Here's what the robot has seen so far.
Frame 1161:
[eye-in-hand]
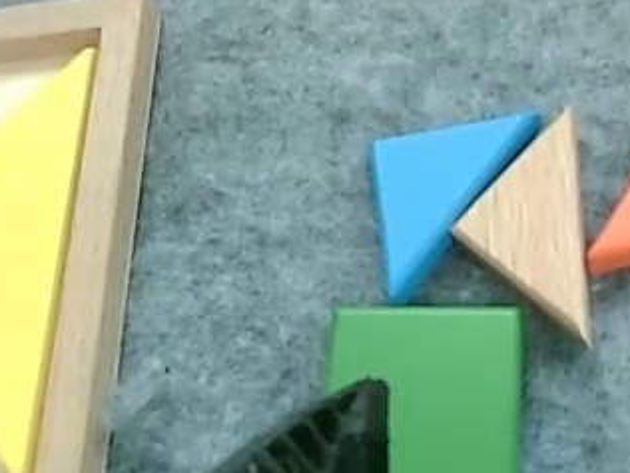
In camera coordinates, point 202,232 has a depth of 7.6 in.
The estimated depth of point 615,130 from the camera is 6.7 in.
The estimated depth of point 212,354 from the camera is 7.1 in.
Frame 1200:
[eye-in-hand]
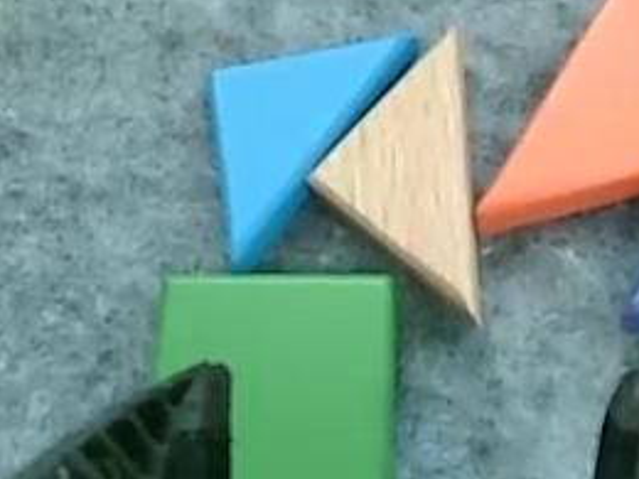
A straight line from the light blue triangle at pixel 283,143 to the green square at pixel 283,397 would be 1.5 in long.
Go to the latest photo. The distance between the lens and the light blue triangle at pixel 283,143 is 6.7 in.
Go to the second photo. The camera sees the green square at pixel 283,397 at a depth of 6.1 in.
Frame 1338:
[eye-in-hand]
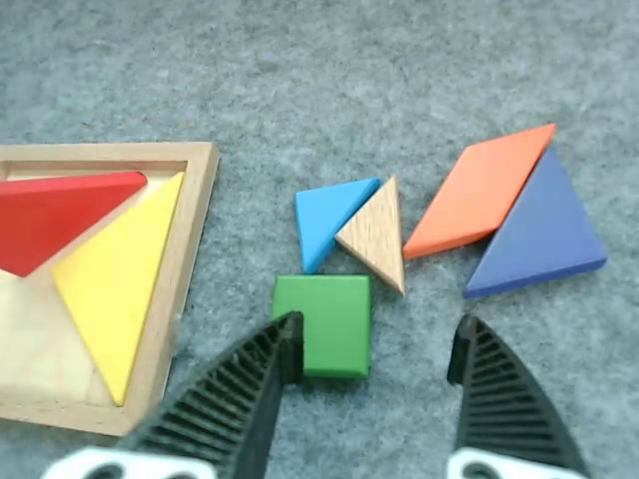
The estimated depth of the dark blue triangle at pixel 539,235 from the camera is 5.9 in.
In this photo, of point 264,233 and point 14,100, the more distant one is point 14,100.
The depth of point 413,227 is 6.7 in.
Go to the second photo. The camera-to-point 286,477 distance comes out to 5.9 in.
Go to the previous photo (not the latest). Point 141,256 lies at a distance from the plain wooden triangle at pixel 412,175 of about 1.8 in.
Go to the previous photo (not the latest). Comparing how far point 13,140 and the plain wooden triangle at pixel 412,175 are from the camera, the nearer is the plain wooden triangle at pixel 412,175.
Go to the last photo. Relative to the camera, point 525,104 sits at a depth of 7.2 in.
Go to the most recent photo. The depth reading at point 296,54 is 8.6 in.
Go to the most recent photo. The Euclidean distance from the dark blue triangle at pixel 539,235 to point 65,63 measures 10.1 in.
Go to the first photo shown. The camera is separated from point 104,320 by 7.2 in.
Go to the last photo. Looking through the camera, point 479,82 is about 7.5 in away.
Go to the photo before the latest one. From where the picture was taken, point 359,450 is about 5.9 in away.
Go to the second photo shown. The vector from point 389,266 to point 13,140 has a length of 2.7 in.
